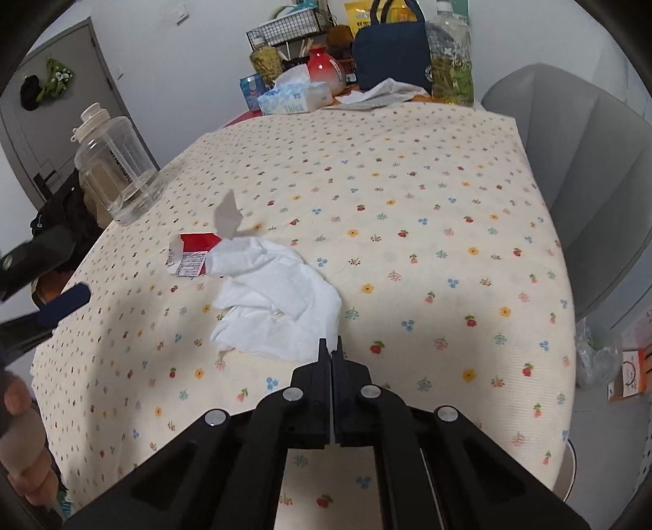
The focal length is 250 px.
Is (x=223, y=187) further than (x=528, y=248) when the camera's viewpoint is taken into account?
Yes

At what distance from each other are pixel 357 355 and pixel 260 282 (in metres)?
0.08

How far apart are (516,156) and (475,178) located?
0.11 meters

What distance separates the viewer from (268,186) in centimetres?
25.7

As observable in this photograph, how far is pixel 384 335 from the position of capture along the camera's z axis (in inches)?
5.31

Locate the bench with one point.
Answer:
[584, 177]

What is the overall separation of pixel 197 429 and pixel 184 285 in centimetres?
16.8

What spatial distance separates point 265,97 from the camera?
1.383ft

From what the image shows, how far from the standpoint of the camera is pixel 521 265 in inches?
5.43

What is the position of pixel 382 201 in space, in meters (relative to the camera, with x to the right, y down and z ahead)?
(0.048, -0.067, 0.203)

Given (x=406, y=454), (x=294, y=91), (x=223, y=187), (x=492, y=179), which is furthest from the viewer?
(x=294, y=91)

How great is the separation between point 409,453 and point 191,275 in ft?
0.69

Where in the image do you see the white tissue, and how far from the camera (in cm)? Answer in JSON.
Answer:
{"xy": [277, 302], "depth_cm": 15.0}

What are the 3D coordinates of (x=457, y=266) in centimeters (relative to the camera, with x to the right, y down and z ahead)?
(8.7, -0.9, 15.0)

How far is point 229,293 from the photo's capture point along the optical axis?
0.17m

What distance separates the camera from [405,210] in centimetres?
19.1

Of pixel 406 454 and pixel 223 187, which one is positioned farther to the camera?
pixel 223 187

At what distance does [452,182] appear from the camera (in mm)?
203

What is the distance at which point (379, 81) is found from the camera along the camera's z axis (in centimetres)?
41.6
